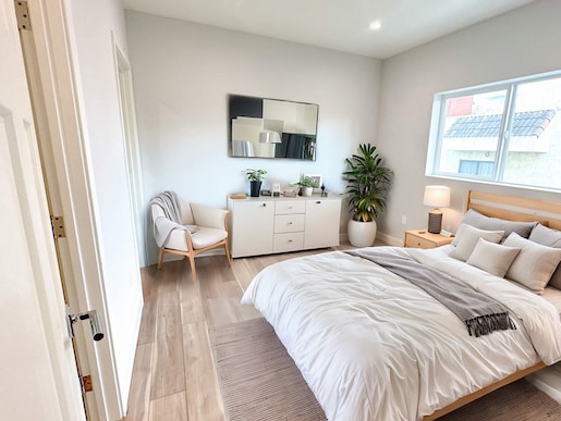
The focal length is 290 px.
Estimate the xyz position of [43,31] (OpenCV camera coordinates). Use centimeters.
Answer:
(-87, -66, 116)

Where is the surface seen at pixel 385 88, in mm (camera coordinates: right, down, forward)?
(1568, -1805, 4183)

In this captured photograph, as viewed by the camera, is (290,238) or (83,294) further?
(290,238)

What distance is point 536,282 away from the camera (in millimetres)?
1871

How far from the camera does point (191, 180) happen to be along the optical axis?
3.64 meters

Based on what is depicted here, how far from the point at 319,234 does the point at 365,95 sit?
218cm

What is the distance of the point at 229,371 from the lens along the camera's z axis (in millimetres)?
1880

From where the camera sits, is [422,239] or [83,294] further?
[422,239]

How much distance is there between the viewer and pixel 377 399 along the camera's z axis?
1132 mm

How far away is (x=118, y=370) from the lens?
5.16 ft

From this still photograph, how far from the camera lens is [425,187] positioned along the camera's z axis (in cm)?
337

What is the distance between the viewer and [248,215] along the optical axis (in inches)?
140

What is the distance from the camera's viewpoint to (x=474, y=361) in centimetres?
133

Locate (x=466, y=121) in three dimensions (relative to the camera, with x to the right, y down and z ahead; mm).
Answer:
(2177, -1039, 3201)

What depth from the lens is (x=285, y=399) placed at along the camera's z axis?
1.66m

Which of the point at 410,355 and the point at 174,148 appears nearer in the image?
the point at 410,355

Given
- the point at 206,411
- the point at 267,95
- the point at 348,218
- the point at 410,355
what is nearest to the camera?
the point at 410,355

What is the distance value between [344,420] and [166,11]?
3763 mm

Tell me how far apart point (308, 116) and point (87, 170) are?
3090mm

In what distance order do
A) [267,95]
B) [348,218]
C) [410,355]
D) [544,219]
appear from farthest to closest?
1. [348,218]
2. [267,95]
3. [544,219]
4. [410,355]

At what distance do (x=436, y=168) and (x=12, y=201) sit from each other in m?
3.94

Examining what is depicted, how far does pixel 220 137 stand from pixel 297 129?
103cm

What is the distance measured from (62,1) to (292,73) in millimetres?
2962
